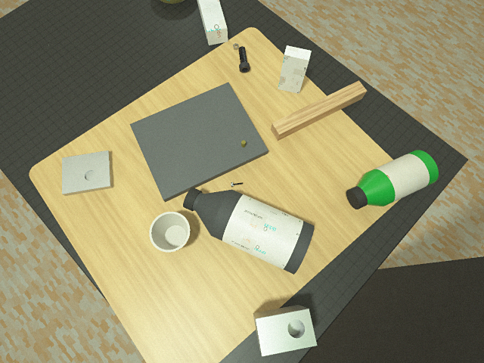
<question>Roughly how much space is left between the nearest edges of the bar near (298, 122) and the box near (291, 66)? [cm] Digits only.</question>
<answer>3</answer>
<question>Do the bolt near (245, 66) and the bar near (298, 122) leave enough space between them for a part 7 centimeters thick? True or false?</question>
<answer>true</answer>
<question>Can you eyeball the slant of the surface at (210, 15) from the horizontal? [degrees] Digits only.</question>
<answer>0</answer>
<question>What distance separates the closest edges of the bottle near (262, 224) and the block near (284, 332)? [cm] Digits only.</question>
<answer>4</answer>
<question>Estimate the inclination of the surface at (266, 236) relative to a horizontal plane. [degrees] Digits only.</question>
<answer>17</answer>
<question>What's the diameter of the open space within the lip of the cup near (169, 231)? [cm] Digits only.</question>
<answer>5</answer>
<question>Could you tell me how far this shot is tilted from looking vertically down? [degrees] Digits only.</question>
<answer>18</answer>
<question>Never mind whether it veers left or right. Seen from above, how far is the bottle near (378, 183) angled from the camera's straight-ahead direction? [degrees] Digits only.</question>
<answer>65</answer>
